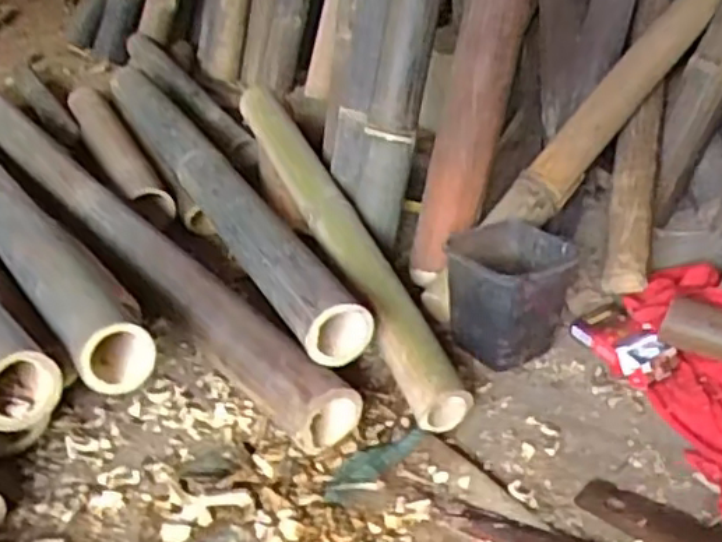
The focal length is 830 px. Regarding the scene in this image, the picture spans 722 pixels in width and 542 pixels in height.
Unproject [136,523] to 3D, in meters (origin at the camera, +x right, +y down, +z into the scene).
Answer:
(-0.198, 0.222, 0.743)

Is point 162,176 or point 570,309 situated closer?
point 570,309

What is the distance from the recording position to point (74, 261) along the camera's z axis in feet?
2.903

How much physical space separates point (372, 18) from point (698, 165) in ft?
1.546

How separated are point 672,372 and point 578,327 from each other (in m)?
0.103

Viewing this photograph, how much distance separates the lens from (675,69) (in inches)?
43.07

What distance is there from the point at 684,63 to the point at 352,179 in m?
0.475

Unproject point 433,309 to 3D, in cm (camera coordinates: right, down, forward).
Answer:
(8.2, 4.3, 93.8)

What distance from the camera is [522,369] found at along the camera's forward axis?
875mm

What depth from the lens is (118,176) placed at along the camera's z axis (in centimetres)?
128.0

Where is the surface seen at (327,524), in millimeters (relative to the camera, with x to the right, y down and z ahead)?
(-28, 216, 711)

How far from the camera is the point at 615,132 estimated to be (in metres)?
1.044

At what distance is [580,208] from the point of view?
1167 mm

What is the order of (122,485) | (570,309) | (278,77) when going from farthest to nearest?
(278,77) → (570,309) → (122,485)

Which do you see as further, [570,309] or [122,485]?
[570,309]

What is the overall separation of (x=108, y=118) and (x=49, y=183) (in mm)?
321

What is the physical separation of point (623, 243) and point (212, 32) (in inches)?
42.54

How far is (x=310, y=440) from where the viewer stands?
77.7cm

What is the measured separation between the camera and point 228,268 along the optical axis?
1.111 m

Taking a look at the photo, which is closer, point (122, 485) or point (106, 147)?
point (122, 485)

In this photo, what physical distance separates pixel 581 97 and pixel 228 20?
885 mm

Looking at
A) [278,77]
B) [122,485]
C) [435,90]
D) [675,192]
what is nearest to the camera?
[122,485]

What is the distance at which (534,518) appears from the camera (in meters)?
0.705
